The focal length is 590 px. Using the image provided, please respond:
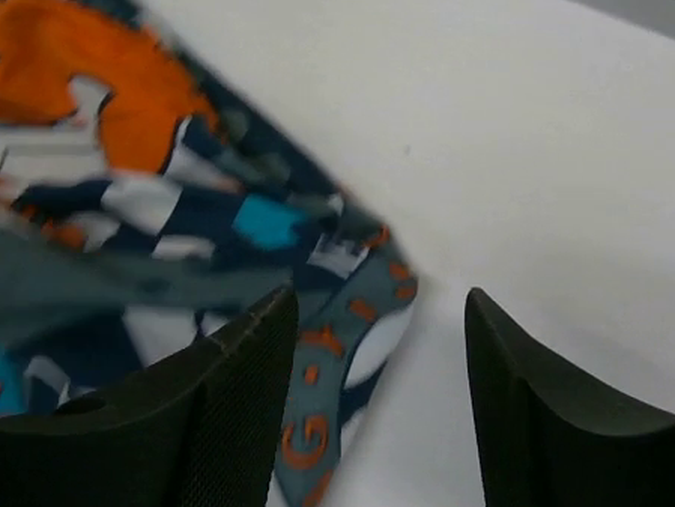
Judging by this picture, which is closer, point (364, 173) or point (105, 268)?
point (105, 268)

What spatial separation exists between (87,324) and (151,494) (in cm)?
15.4

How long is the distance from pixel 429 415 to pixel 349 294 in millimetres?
73

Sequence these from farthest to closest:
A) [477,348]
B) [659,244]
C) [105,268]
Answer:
1. [659,244]
2. [105,268]
3. [477,348]

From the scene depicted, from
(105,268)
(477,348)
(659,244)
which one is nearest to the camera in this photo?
(477,348)

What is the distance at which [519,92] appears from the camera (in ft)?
0.900

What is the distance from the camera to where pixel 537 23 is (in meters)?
0.277

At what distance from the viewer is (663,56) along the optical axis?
0.879 feet

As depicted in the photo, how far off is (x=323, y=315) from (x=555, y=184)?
0.126 metres

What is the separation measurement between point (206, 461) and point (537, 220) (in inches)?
8.45

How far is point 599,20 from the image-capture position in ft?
0.898

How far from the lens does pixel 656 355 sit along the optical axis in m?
0.253

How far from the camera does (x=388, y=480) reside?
0.857 feet

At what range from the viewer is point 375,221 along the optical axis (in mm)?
267

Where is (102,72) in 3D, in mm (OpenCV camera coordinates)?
(-99, -77, 258)

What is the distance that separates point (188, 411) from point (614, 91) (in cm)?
26.2

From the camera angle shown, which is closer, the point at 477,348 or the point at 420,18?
the point at 477,348

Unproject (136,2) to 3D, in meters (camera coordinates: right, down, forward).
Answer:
(-0.101, -0.126, 0.301)

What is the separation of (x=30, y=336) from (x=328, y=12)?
0.636ft

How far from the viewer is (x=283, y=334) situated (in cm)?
13.9

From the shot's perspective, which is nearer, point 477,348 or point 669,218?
point 477,348

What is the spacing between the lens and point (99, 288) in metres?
0.211

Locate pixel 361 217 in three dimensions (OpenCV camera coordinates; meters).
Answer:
(0.011, -0.016, 0.262)
